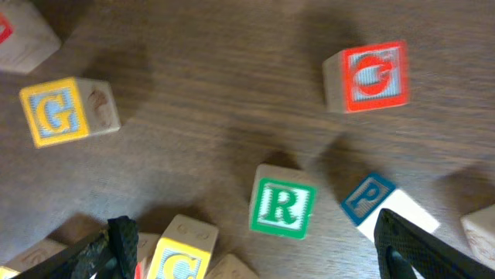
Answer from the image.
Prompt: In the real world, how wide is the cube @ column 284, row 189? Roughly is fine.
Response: 32 mm

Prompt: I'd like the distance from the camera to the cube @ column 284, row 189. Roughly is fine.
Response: 130 mm

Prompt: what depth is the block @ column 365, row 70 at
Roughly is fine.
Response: 118 mm

